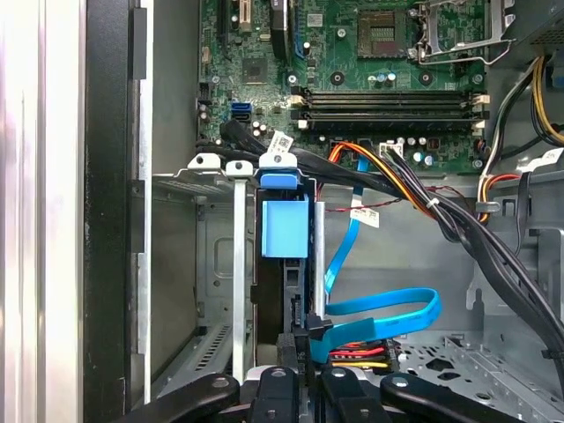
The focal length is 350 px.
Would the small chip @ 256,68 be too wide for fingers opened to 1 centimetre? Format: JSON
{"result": true}
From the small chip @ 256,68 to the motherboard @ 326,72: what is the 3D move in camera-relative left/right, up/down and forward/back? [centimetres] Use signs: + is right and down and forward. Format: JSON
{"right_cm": 6.1, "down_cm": 0.5, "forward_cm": -0.2}
